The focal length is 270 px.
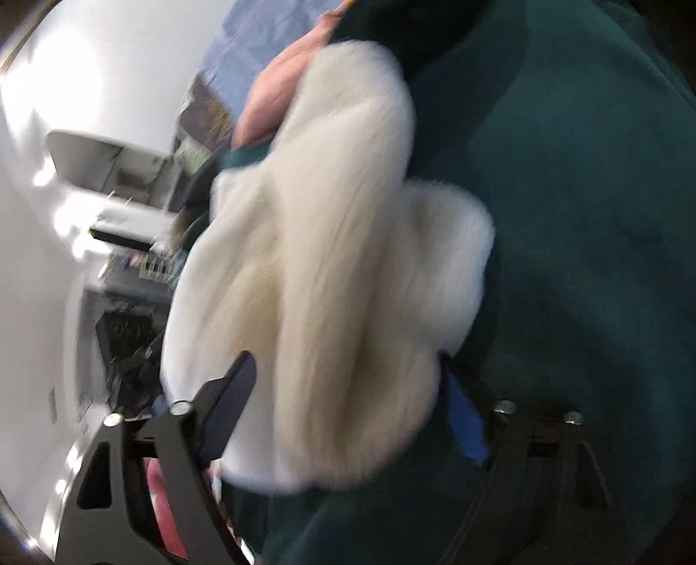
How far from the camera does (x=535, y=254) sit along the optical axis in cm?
10.3

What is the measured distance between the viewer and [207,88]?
0.845m

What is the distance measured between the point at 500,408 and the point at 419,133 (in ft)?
0.539

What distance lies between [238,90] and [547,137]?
113.8 centimetres

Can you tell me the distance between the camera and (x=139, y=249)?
10.003 ft

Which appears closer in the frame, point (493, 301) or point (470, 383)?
point (470, 383)

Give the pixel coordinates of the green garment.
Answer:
(587, 217)

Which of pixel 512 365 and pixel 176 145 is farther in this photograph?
pixel 176 145

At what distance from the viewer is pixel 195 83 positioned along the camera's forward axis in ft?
2.726

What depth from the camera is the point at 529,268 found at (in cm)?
10.6

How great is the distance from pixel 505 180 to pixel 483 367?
0.097 meters

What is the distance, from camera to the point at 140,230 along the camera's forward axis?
2.733m

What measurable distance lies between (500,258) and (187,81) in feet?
5.141

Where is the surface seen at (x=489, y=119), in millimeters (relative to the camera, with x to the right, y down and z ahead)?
(81, -93, 112)

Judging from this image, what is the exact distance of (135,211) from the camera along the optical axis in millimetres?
2378

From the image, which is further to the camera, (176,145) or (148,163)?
(148,163)

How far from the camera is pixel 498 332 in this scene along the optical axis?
0.117 meters

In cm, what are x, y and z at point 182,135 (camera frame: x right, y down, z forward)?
(-92.1, -84.8, 112.7)
